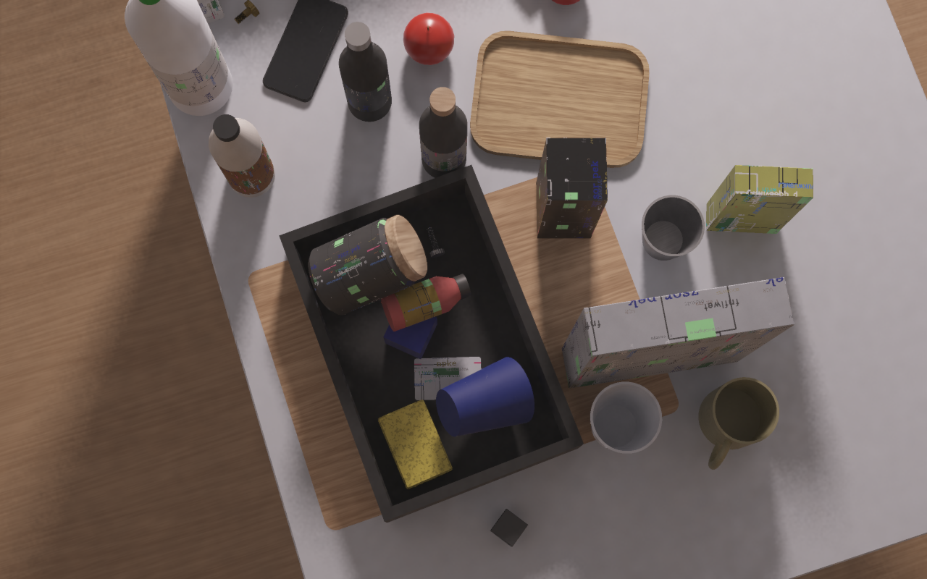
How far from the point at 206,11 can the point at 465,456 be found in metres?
0.682

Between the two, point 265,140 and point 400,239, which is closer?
point 400,239

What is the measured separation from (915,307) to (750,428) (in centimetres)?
27.3

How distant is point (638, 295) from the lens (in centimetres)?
169.3

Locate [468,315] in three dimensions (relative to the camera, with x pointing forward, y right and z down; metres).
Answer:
(1.683, 0.006, 0.033)

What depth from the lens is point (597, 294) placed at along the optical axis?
1692mm

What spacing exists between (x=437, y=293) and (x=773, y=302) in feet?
1.362

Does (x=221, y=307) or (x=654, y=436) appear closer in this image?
(x=654, y=436)

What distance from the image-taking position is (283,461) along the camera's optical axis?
5.403 feet

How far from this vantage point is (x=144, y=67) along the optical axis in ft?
8.226

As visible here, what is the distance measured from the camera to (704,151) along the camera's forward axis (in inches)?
68.20

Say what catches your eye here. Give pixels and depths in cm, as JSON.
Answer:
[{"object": "bolt", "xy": [247, 11], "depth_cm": 174.8}, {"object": "bottle", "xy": [424, 300], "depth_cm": 159.0}]

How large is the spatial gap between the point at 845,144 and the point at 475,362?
57.9 centimetres

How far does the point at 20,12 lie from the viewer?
2.527 metres

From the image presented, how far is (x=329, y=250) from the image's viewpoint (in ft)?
5.124

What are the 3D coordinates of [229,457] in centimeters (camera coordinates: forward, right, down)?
(236.2, -42.6, 30.6)

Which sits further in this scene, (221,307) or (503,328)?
(221,307)

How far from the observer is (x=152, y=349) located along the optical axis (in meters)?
2.399
